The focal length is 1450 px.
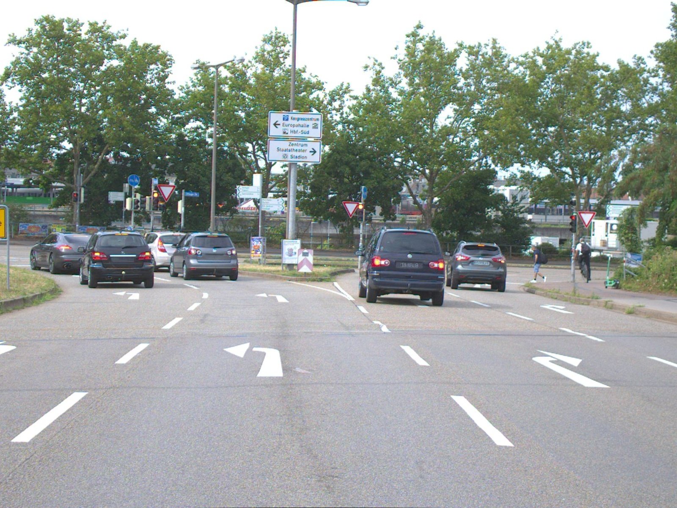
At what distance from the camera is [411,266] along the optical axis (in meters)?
32.0

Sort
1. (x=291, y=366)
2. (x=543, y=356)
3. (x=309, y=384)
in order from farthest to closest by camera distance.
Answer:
(x=543, y=356) → (x=291, y=366) → (x=309, y=384)

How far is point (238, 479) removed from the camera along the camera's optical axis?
8551 mm

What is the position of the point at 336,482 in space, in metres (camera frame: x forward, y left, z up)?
(8.43, 0.01, -1.32)

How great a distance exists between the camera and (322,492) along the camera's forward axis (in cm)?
826

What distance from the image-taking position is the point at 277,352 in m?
17.5

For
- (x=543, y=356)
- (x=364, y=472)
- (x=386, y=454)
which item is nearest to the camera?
(x=364, y=472)

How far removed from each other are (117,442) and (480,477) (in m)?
2.61

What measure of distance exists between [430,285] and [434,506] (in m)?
24.1

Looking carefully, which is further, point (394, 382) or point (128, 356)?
point (128, 356)

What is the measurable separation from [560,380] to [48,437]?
263 inches

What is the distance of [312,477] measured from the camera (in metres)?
8.62

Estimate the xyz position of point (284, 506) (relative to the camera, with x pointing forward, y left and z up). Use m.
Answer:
(7.79, 0.29, -1.35)

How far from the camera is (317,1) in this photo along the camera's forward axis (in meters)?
52.2

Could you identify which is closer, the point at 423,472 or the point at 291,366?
the point at 423,472

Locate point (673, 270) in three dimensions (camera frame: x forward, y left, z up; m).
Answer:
(48.80, -11.21, -0.55)

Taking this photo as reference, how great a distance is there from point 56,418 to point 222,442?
1712 mm

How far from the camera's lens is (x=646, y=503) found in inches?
323

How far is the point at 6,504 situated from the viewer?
304 inches

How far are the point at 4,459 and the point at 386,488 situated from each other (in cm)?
245

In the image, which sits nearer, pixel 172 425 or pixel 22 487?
pixel 22 487

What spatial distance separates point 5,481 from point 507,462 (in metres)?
3.24

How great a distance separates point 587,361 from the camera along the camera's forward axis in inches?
699
